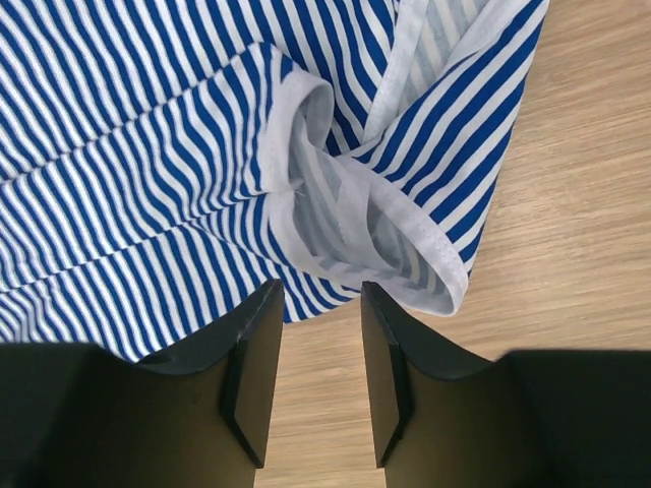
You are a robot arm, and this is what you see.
Is pixel (x=438, y=257) nearer the camera than pixel (x=44, y=57), or is it the reverse?
Answer: pixel (x=438, y=257)
Is pixel (x=162, y=221) nearer the camera than pixel (x=360, y=113), or is it the reverse?
Answer: pixel (x=360, y=113)
Is pixel (x=610, y=336) nearer the camera than pixel (x=408, y=285), or is it the reverse?
Answer: pixel (x=408, y=285)
depth from camera for pixel (x=219, y=171)
I need it in inches.
Answer: about 7.4 in
How far is pixel (x=360, y=113) from pixel (x=44, y=57) (inches)?
Answer: about 6.3 in
For the log: distance between pixel (x=219, y=171) and pixel (x=438, y=257) (inches)?
Answer: about 4.3 in
Find the real distance, not the image one, between pixel (x=408, y=285) and pixel (x=162, y=221). I need it in inches.
Answer: about 5.2 in
